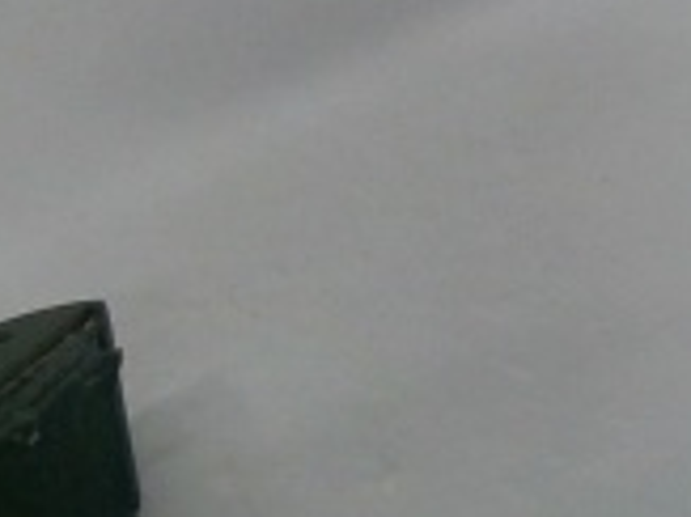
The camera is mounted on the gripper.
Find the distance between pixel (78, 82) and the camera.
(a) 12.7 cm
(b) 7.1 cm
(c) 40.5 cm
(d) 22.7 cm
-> (a)
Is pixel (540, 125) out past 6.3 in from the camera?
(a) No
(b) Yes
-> (a)
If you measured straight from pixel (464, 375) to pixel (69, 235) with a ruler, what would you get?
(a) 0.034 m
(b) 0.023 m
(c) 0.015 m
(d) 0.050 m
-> (d)
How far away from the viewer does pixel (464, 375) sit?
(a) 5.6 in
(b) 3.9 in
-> (b)
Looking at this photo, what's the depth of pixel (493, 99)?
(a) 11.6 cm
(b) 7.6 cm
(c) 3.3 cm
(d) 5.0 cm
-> (a)
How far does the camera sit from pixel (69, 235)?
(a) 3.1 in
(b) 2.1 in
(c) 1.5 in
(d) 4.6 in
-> (d)
